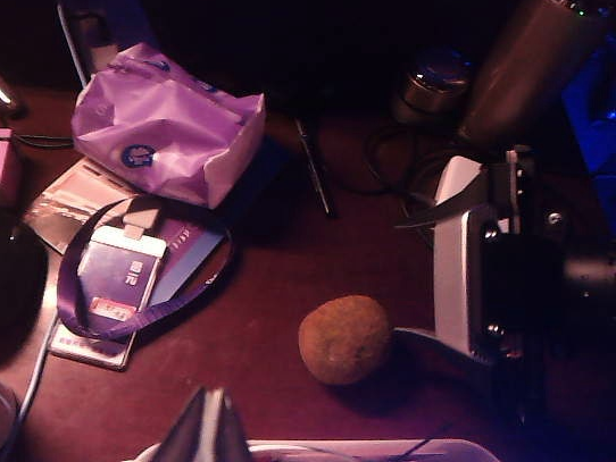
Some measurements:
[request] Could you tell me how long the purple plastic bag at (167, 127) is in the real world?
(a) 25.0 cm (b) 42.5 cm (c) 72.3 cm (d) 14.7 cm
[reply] d
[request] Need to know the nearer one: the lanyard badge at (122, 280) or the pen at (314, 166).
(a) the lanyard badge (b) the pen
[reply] a
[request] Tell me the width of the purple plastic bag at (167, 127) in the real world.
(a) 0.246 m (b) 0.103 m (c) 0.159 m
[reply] b
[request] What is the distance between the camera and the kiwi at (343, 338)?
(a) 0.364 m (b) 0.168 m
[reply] a
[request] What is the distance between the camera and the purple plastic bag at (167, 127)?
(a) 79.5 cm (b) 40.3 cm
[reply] b
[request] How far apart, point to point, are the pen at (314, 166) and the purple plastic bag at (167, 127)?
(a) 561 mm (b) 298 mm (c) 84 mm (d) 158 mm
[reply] d
